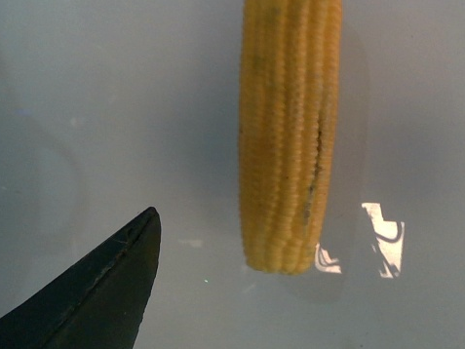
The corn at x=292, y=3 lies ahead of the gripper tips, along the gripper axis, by 0.104m.
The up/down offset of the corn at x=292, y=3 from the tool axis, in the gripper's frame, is 0.035m up.
